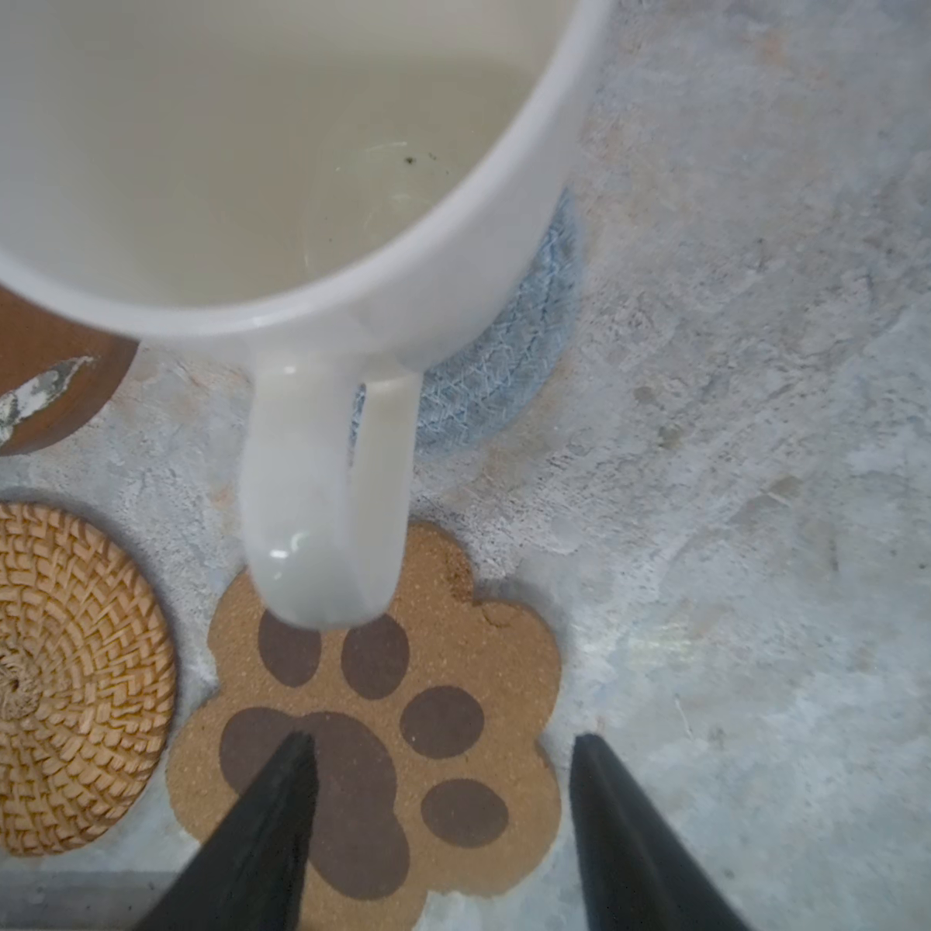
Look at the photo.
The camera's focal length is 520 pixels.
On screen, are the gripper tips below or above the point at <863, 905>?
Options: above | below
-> above
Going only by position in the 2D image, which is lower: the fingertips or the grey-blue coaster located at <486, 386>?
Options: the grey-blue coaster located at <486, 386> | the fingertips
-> the fingertips
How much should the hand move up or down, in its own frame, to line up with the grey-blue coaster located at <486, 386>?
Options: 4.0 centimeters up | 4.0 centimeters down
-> 4.0 centimeters up
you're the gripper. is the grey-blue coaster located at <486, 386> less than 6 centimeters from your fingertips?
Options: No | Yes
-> No
